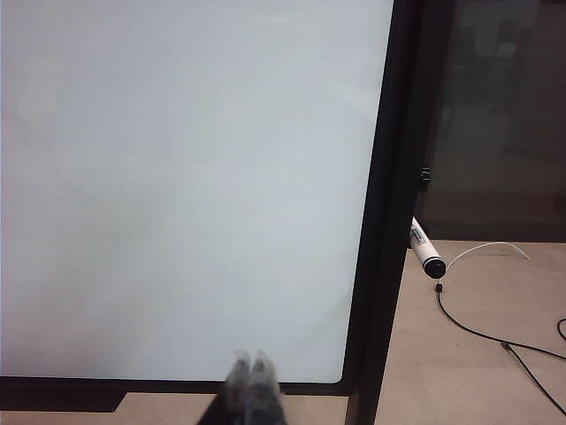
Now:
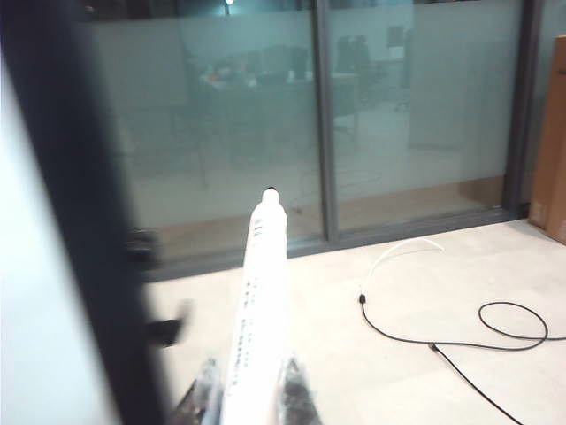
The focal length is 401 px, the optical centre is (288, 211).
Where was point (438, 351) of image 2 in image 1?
[510, 350]
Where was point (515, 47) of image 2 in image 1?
out of view
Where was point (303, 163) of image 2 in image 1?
hidden
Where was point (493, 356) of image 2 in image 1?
[565, 366]
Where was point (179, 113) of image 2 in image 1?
hidden
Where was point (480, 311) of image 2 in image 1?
[559, 323]
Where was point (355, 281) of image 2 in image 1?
hidden
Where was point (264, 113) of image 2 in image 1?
hidden
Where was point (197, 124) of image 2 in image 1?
hidden
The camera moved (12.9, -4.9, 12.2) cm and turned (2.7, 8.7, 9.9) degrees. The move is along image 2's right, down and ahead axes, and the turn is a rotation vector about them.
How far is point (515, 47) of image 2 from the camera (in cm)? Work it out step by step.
Match in image 1: out of view, so can't triangulate
Depth ~ 209.9 cm
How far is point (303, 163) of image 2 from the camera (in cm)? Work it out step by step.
Match in image 1: hidden, so can't triangulate
Depth ~ 207.2 cm
